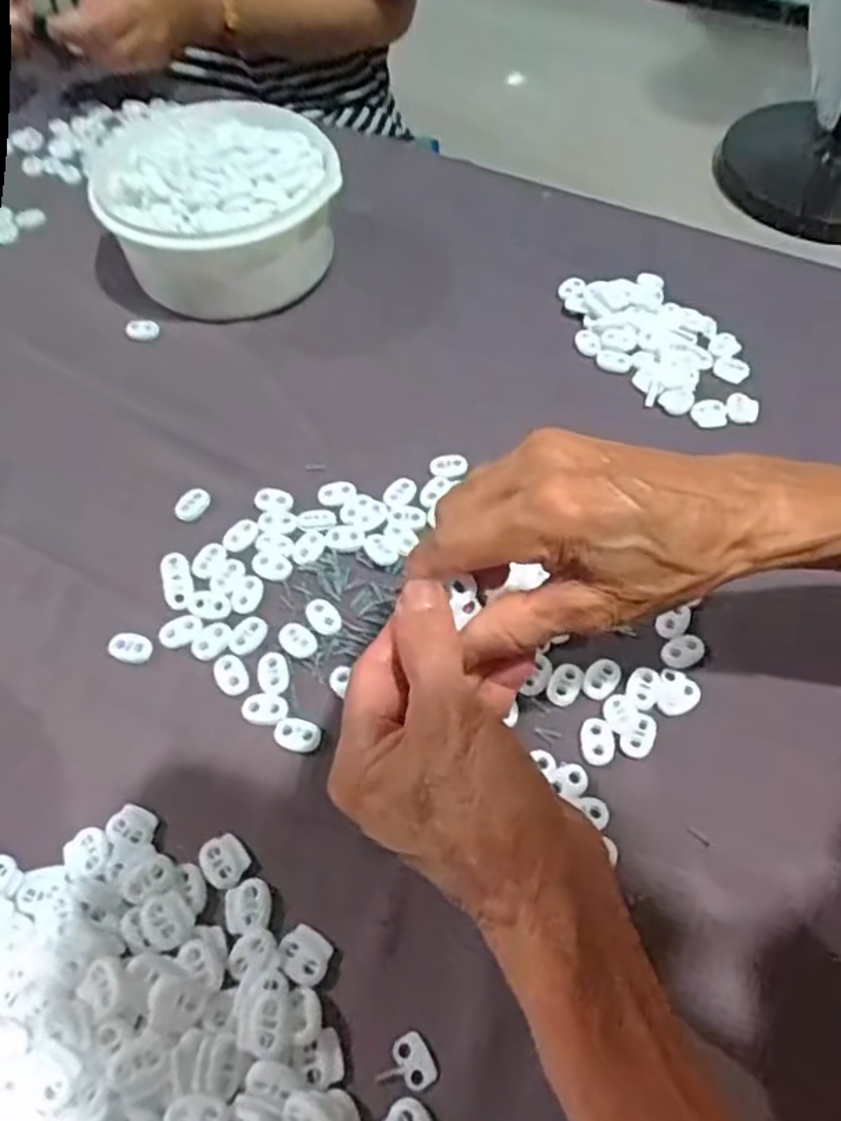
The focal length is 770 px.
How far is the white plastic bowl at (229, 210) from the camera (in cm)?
54.1
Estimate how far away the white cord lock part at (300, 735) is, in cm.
37.0
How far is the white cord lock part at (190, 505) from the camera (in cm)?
45.0
